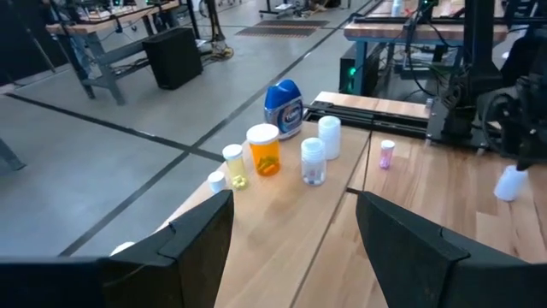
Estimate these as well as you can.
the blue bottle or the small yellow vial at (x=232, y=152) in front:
the small yellow vial
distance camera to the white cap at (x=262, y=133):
390mm
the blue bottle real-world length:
98mm
